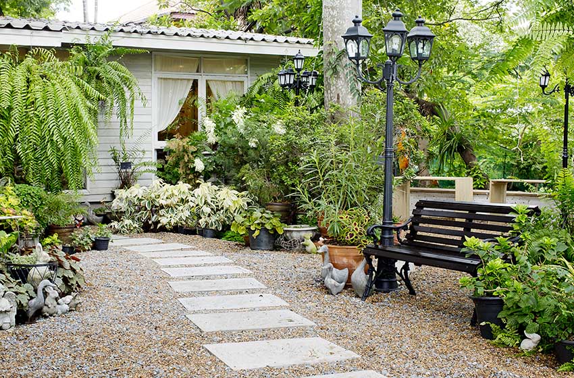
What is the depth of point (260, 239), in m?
8.19
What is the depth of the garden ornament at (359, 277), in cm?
573.4
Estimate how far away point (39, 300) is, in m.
4.93
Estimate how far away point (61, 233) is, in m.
8.11
